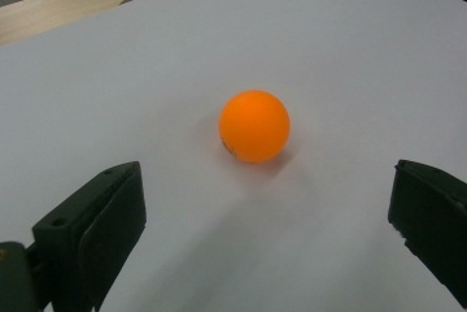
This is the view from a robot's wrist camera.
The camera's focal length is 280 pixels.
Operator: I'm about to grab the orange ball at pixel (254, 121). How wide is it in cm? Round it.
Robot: 4
